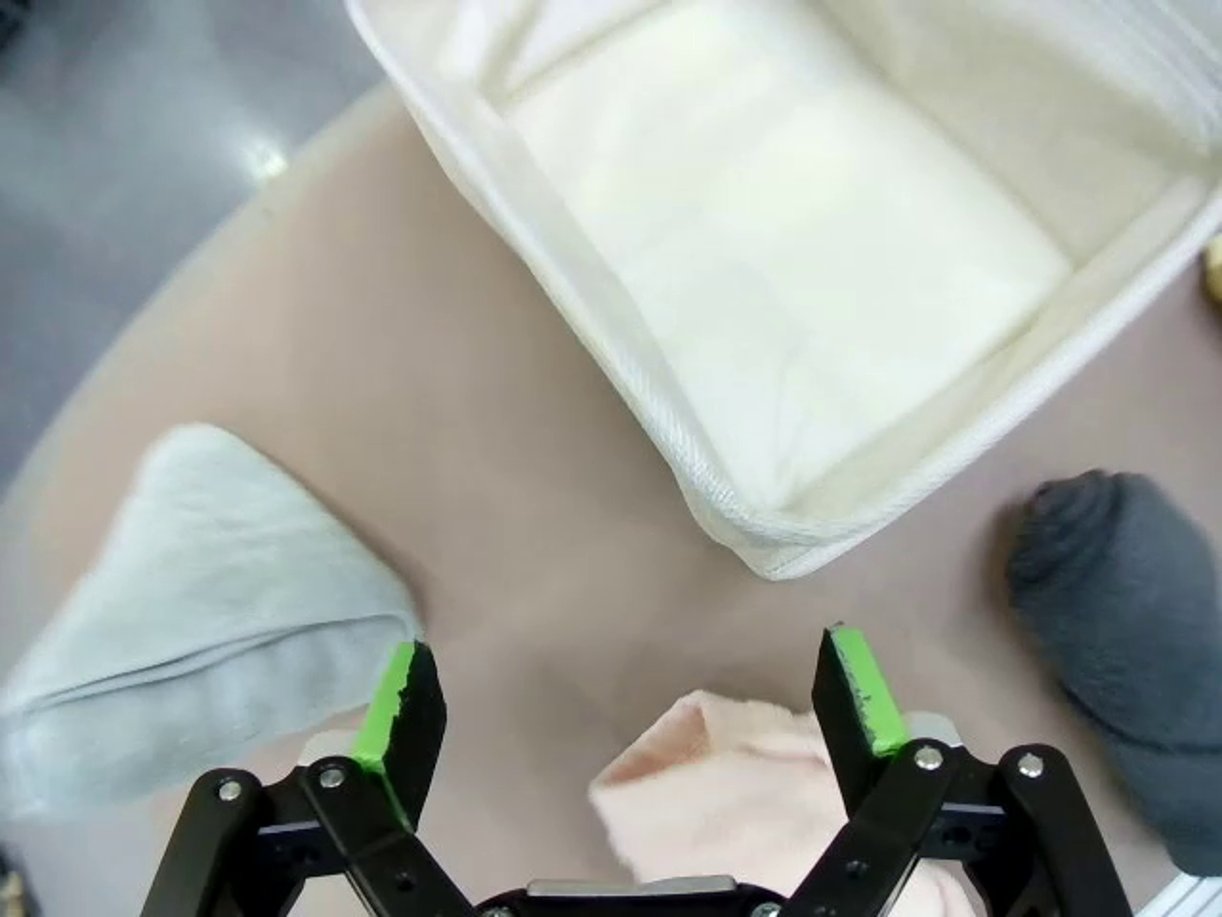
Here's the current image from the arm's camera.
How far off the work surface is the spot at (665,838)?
The spot at (665,838) is 6.8 cm above the work surface.
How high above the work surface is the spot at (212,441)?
The spot at (212,441) is 2.7 cm above the work surface.
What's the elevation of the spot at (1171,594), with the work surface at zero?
The spot at (1171,594) is 7.4 cm above the work surface.
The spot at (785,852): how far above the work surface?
Measured up from the work surface, the spot at (785,852) is at 7.5 cm.
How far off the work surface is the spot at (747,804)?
Relative to the work surface, the height of the spot at (747,804) is 7.5 cm.
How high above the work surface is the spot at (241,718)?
The spot at (241,718) is 11.9 cm above the work surface.
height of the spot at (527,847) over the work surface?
The spot at (527,847) is 0.0 cm above the work surface.
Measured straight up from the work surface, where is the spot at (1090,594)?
Measured up from the work surface, the spot at (1090,594) is at 6.7 cm.
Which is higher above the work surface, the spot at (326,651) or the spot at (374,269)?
The one that's higher is the spot at (326,651).
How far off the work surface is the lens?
The camera is 29.1 cm above the work surface.
